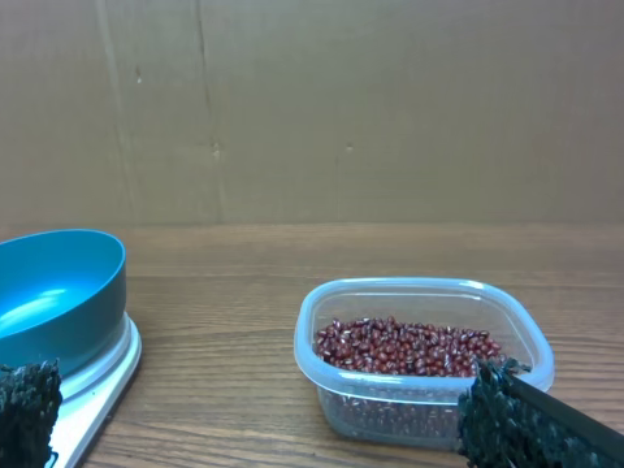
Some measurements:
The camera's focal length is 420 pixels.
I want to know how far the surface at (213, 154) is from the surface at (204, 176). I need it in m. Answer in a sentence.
Going straight from the surface at (213, 154) to the surface at (204, 176) covers 0.038 m.

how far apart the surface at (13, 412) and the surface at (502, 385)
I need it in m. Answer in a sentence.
A straight line from the surface at (13, 412) to the surface at (502, 385) would be 0.095 m long.

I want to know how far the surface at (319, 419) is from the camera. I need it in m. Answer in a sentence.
The distance between the lens and the surface at (319, 419) is 0.316 m.

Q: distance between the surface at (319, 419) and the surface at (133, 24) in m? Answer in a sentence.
The straight-line distance between the surface at (319, 419) and the surface at (133, 24) is 0.539 m.

